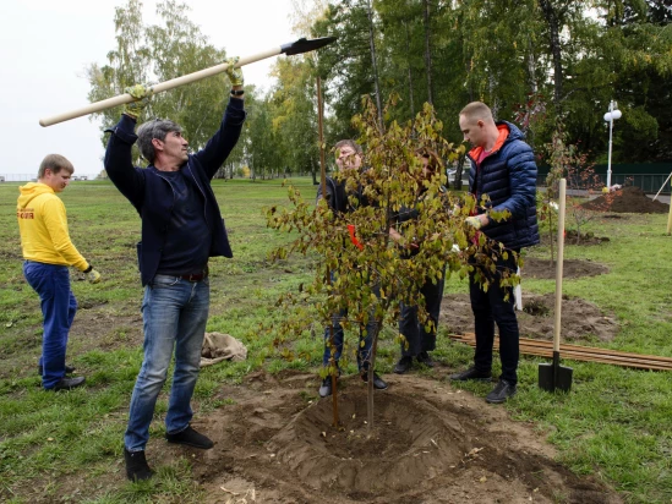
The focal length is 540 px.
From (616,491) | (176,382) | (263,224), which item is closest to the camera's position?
(616,491)

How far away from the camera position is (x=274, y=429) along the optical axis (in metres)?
3.82

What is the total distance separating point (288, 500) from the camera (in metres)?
2.98

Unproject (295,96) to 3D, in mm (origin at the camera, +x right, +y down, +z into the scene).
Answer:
(-3118, -12038, 41346)

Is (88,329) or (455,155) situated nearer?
(455,155)

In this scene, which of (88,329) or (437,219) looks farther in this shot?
(88,329)

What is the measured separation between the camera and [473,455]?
3.41m

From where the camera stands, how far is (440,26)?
1006 inches

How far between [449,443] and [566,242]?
1014 centimetres

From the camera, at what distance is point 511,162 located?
13.4 ft

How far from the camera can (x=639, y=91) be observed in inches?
1329

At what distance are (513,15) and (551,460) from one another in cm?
1815

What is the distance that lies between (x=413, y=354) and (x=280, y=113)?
1735 inches

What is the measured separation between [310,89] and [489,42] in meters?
23.0

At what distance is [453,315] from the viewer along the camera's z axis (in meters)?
6.71

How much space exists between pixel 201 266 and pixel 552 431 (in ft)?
8.64

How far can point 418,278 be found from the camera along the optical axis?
3.11 meters

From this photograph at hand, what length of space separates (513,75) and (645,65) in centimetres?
557

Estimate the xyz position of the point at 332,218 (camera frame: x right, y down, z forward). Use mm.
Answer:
(-22, -202, 3209)

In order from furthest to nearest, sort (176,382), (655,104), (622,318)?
(655,104), (622,318), (176,382)

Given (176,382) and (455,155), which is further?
(176,382)

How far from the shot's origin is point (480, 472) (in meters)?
3.20

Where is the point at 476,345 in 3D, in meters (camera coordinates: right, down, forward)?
(1.23, 0.82, 4.69)
